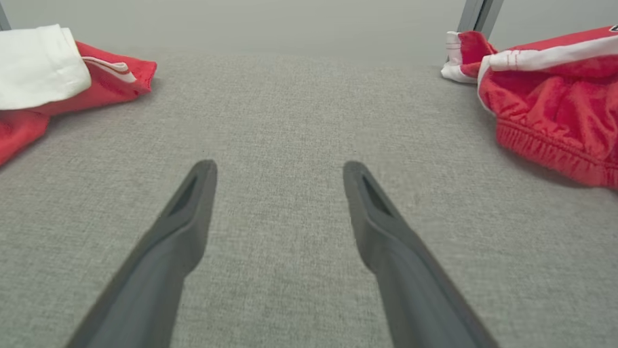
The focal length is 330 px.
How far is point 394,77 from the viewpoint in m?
0.317

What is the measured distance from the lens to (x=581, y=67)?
0.727ft

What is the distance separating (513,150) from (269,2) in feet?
1.741

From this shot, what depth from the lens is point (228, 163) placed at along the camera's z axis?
0.213 meters

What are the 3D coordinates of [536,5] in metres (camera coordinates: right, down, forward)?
(0.400, -0.296, 0.571)

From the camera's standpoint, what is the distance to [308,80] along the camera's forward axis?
0.306 metres

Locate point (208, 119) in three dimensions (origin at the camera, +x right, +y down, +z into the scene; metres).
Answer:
(-0.078, -0.043, 0.251)

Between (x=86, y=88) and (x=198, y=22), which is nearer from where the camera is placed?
(x=86, y=88)

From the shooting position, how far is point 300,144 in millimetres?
231

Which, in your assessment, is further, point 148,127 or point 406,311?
point 148,127

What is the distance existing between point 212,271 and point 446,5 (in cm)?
61.7

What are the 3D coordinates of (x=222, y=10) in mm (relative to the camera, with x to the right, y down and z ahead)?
(-168, -320, 618)

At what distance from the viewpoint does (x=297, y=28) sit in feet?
2.059

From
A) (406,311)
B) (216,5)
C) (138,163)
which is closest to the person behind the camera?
(406,311)

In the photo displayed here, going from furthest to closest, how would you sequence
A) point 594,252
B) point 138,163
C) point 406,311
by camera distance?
point 138,163
point 594,252
point 406,311

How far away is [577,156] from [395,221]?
0.181 metres

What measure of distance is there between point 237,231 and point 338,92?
0.166m

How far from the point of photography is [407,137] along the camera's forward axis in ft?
0.792

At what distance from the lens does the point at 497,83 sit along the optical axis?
24.7 cm

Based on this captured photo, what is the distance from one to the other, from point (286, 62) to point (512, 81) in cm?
20.1

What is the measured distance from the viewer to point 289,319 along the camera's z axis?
14.8 cm

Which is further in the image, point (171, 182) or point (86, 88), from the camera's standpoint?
point (86, 88)

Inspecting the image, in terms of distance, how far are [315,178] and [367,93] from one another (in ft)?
0.397
